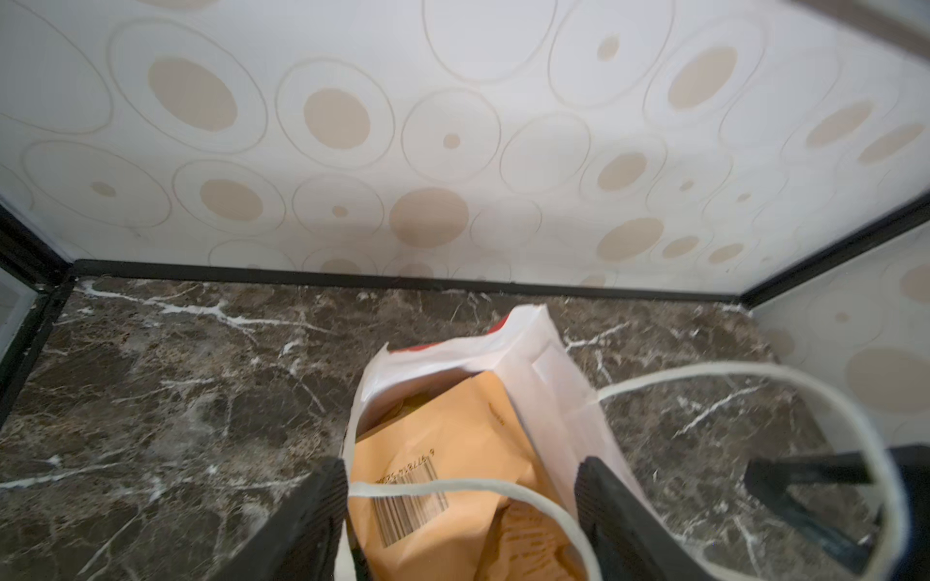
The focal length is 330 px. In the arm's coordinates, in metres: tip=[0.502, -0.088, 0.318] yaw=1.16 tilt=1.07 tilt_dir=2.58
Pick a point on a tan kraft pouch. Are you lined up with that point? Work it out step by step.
Tan kraft pouch: pixel (453, 433)
Going straight down, the gripper lands at: (401, 501)
Gap right in the picture: about 0.031 m
Gap up in the picture: about 0.036 m
Picture right, in the arm's axes = (cos(yaw), sin(yaw)) = (cos(1.16), sin(1.16)) = (0.399, 0.917)
Picture up, in the arm's axes = (-sin(yaw), cos(yaw)) = (-0.917, 0.399)
Move = gap right * picture right + gap up * picture up = 0.031 * (0.399, 0.917) + 0.036 * (-0.917, 0.399) = (-0.021, 0.043) m
Target = tip + move = (0.502, -0.088) + (-0.021, 0.043) = (0.481, -0.045) m
Distance to move = sqrt((-0.021)^2 + 0.043^2) = 0.048 m
Lined up (within 0.02 m)? 0.048 >= 0.02, so no
